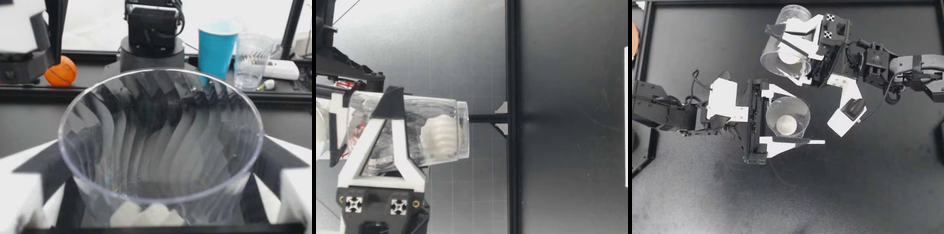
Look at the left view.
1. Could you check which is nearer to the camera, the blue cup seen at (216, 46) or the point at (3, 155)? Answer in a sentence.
In the comparison between the blue cup seen at (216, 46) and the point at (3, 155), the closer to the camera is the point at (3, 155).
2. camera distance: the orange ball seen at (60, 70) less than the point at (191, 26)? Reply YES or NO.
YES
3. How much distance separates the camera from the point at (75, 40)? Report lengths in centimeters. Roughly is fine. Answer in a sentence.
Along the camera's viewing axis, the point at (75, 40) is 82 centimeters out.
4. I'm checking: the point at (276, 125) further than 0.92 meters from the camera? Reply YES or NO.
NO
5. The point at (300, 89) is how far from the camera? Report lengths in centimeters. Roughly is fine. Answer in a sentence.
From the lens, the point at (300, 89) is about 67 centimeters away.
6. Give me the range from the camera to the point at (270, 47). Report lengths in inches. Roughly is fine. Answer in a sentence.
In camera coordinates, the point at (270, 47) has a depth of 24 inches.
